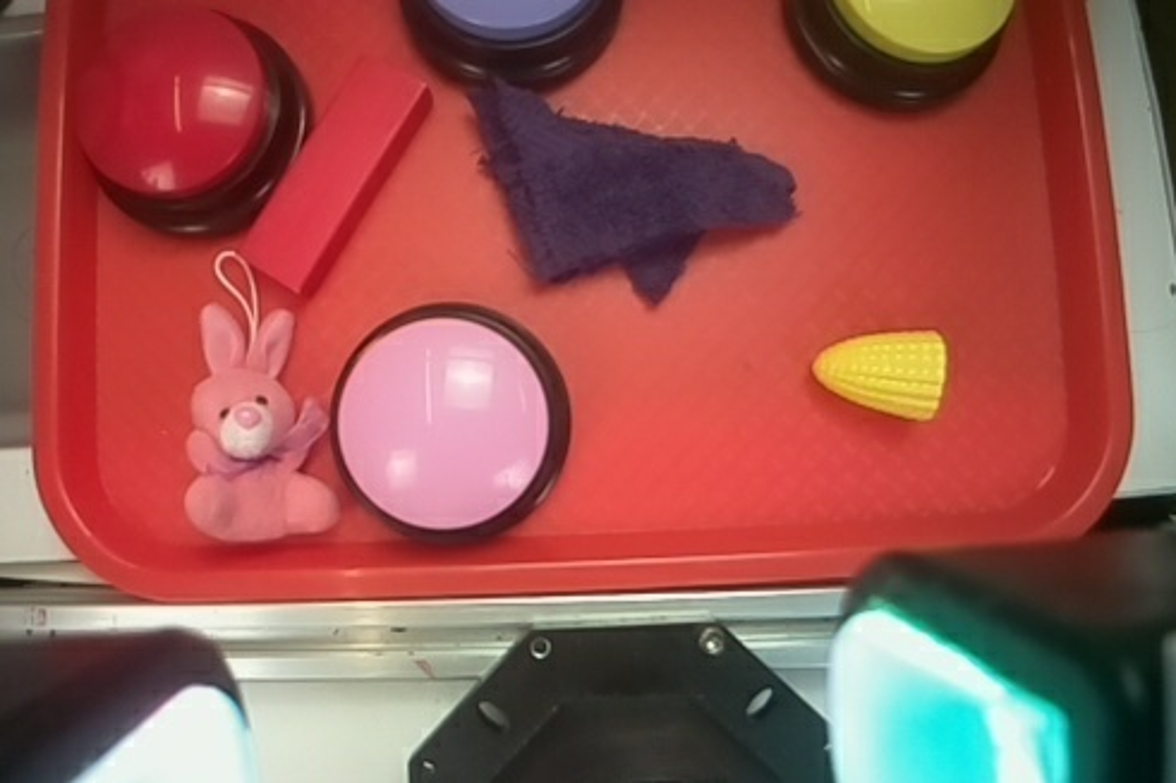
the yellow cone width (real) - 2.7 centimetres
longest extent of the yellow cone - 4.3 centimetres
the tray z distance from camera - 30.0 centimetres
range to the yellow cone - 27.0 centimetres
